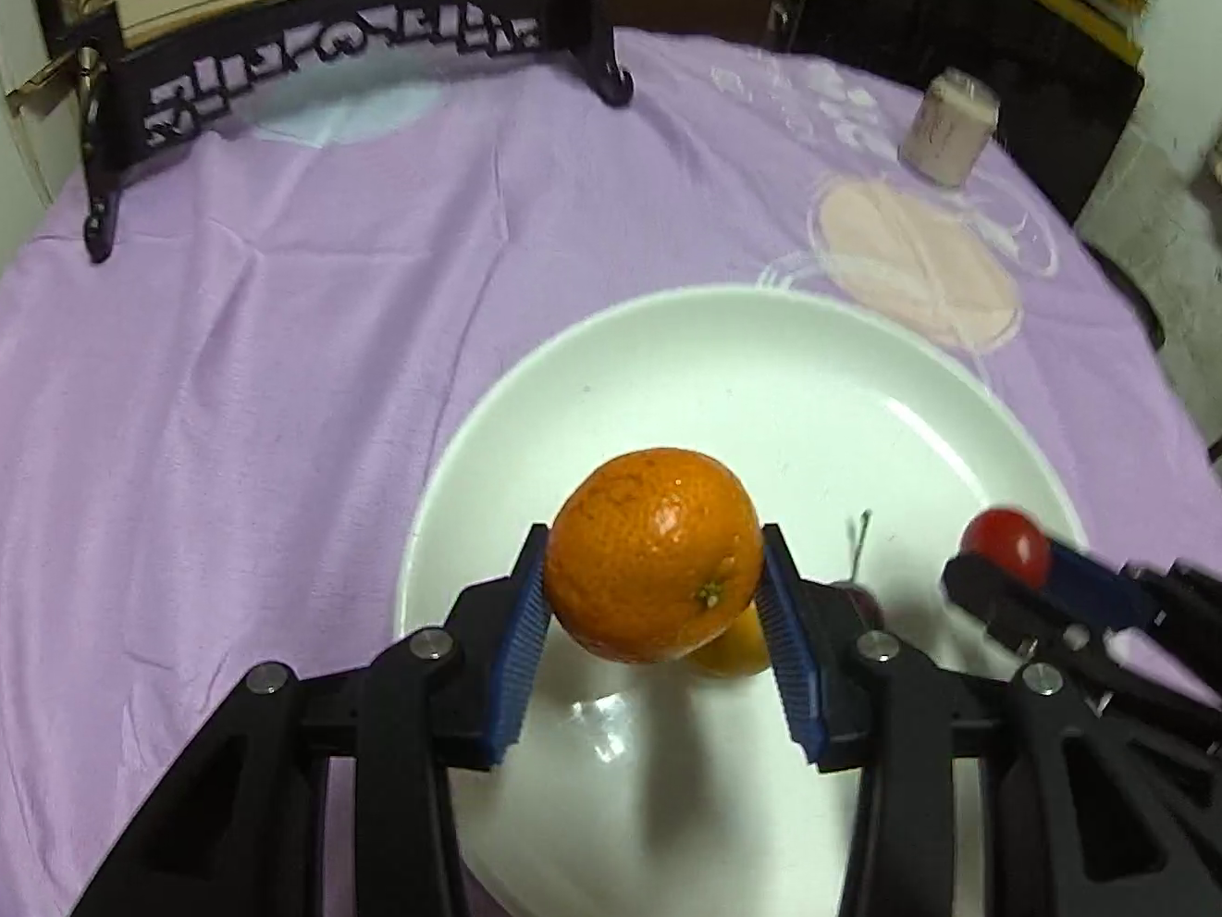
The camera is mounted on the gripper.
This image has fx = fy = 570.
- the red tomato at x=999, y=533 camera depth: 138 mm.
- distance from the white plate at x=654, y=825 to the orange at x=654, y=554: 109 mm.
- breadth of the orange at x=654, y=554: 39 mm.
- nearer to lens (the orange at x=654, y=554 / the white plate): The orange.
